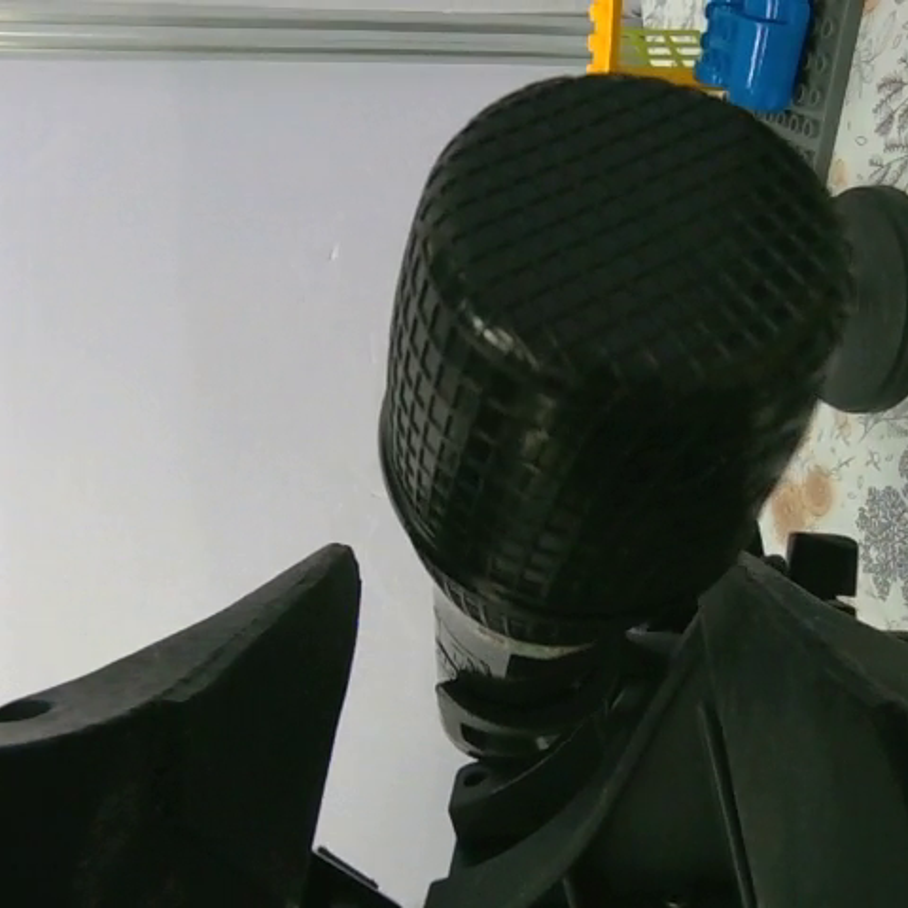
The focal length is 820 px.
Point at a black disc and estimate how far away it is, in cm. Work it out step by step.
Position in the image: (878, 364)
Endpoints: (876, 411), (894, 187)
Span in pixels = sqrt((894 - 876)**2 + (411 - 187)**2) = 225 px
Actual span ~ 10.5 cm
Distance from the camera = focal length * actual span / span in pixels = 820 * 10.5 / 225 = 38.3 cm
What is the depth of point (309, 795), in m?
0.117
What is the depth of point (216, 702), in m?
0.084
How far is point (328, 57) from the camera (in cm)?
70.2
